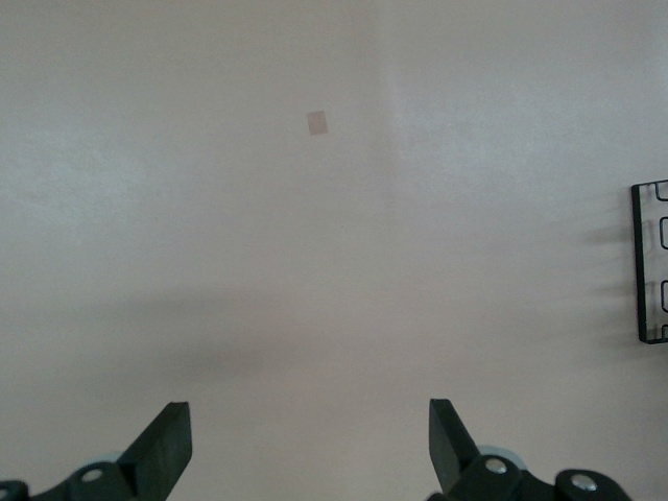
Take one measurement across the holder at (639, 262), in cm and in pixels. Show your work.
Actual span ≈ 22.8 cm
Edge pixels: (649, 183), (649, 343)
Apparent span = 343 - 183 = 160 px
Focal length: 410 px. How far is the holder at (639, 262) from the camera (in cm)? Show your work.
Depth = focal length * actual span / apparent span = 410 * 22.8 / 160 = 58.4 cm
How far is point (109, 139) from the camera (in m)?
0.54
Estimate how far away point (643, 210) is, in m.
0.56
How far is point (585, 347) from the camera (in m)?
0.57
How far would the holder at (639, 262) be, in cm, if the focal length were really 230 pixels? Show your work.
Depth = focal length * actual span / apparent span = 230 * 22.8 / 160 = 32.8 cm
